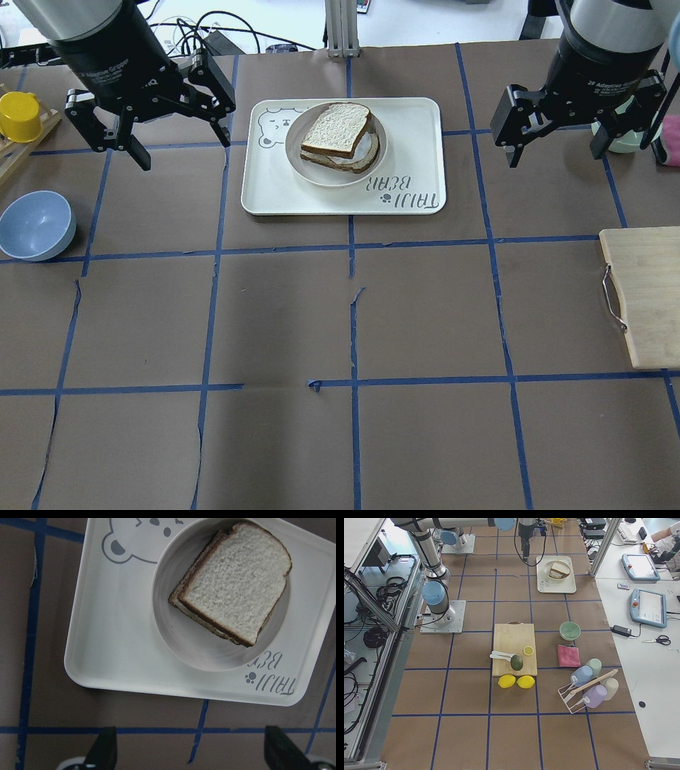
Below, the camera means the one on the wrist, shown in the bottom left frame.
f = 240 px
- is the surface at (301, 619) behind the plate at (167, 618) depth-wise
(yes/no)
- yes
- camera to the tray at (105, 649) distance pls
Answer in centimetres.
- 30.6 centimetres
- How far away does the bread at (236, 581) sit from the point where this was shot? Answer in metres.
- 0.283 metres
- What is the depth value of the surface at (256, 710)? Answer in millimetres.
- 414 millimetres
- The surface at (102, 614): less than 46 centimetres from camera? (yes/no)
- yes
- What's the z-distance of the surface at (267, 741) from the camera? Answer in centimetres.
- 14.2 centimetres
